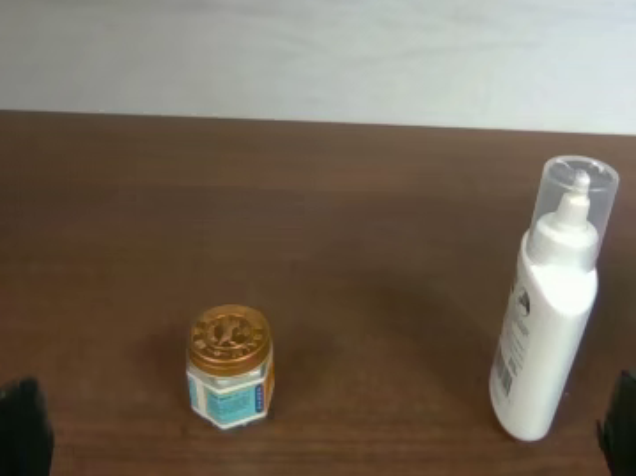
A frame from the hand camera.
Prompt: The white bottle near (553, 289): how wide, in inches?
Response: 1.3

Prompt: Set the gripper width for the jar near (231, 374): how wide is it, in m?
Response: 0.040

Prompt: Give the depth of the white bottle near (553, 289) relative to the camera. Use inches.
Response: 9.4

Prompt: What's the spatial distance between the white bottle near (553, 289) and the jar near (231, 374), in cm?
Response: 14.8

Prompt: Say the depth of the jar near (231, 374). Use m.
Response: 0.266

